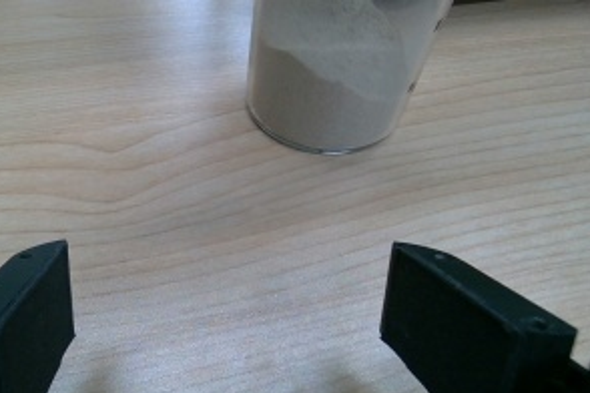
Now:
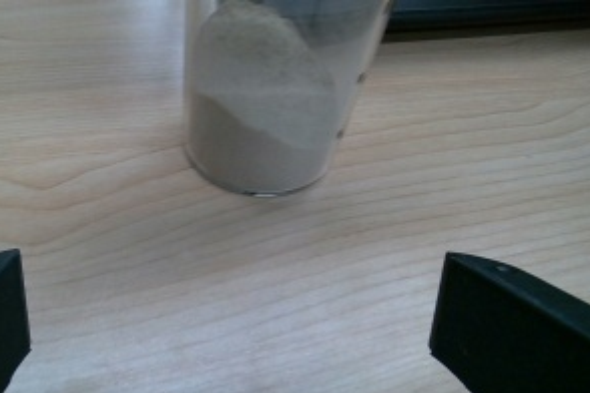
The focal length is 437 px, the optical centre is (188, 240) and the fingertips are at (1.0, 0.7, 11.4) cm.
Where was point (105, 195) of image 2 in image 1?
[174, 156]
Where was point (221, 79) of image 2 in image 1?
[290, 35]
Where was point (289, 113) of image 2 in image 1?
[358, 69]
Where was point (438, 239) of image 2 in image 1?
[516, 191]
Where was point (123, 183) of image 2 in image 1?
[191, 144]
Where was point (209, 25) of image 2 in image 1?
out of view
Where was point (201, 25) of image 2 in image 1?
out of view
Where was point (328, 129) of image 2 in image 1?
[397, 84]
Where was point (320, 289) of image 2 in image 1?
[392, 241]
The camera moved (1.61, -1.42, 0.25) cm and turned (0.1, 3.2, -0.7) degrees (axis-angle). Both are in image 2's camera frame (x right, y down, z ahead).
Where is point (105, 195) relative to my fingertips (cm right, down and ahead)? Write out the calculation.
Same point in image 1: (174, 156)
Lens distortion: small
With the camera's turn undone = (174, 156) rotated by (-0.1, -3.2, 0.7) degrees = (151, 156)
Parallax in x = 151 - 105 = 46 px
Pixels from centre = 151 - 188 = -37 px
Depth = (focal length · move right - pixels from centre · move ahead) / parallax = (437 · 1.61 - (-37) · 0.25) / 46 = (703.57 - (-9.25)) / 46 = 712.82 / 46 = 15.5 cm
Right of the camera = (x - centre x) · depth / focal length = (105 - 188) · 15.5 / 437 = -2.9 cm
Down from the camera = (y - centre y) · depth / focal length = (195 - 240) · 15.5 / 437 = -1.6 cm
Offset = (right, down, depth) - fingertips = (-2.9, -1.6, 15.5) - (1.0, 0.7, 11.4) = (-3.9, -2.3, 4.1) cm
Between the fingers? no
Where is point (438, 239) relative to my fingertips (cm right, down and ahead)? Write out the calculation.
Same point in image 1: (516, 191)
Lens distortion: small
With the camera's turn undone = (516, 191) rotated by (-0.1, -3.2, 0.7) degrees = (480, 197)
Parallax in x = 480 - 438 = 42 px
Pixels from centre = 480 - 188 = 292 px
Depth = (focal length · move right - pixels from centre · move ahead) / parallax = (437 · 1.61 - 292 · 0.25) / 42 = (703.57 - 73) / 42 = 630.57 / 42 = 15.0 cm
Right of the camera = (x - centre x) · depth / focal length = (438 - 188) · 15.0 / 437 = 8.6 cm
Down from the camera = (y - centre y) · depth / focal length = (239 - 240) · 15.0 / 437 = 0.0 cm
Offset = (right, down, depth) - fingertips = (8.6, 0.0, 15.0) - (1.0, 0.7, 11.4) = (7.6, -0.7, 3.6) cm
Between the fingers? no
